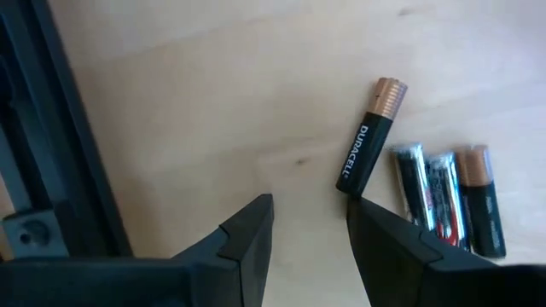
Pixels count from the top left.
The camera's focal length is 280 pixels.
Question: From where this photo was taken, how far away is the spot at (174, 220)?
Answer: ~11 cm

Question: Compute the depth of the spot at (196, 66) in camera coordinates.
Answer: ~10 cm

Question: Quick one: depth of the spot at (254, 142)?
Answer: ~11 cm

Question: Report the point-to-point distance between the batteries at (426, 192) and the spot at (254, 142).
Answer: ~7 cm

